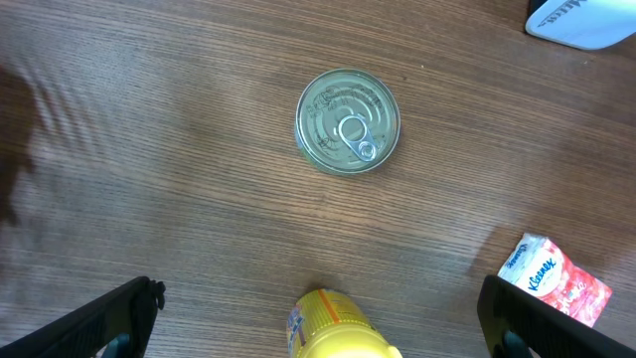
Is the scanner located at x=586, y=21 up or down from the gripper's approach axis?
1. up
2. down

1

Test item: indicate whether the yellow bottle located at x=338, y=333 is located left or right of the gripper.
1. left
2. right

2

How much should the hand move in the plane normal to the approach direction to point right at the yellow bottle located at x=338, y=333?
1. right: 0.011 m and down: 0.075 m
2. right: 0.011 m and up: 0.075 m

1

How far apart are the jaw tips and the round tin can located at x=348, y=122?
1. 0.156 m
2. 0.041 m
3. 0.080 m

1

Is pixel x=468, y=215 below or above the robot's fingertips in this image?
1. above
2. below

1

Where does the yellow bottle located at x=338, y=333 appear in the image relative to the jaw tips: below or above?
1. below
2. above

1

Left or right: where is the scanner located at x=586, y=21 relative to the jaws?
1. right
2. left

1

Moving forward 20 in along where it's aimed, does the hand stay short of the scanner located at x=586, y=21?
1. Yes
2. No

2

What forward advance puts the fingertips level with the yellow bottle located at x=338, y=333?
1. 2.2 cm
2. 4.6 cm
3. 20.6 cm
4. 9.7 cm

2

